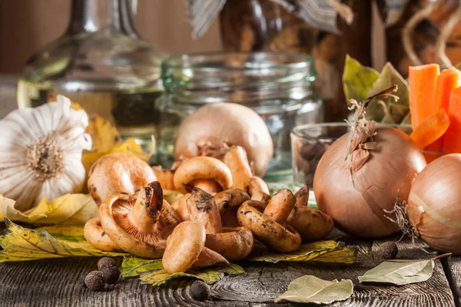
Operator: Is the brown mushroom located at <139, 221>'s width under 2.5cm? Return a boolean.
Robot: false
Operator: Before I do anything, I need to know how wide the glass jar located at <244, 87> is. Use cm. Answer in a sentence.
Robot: To fit around the glass jar located at <244, 87>, the fingers should spread 10.8cm.
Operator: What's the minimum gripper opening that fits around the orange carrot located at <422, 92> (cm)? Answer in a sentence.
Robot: Side to side, the width of the orange carrot located at <422, 92> is about 1.8cm.
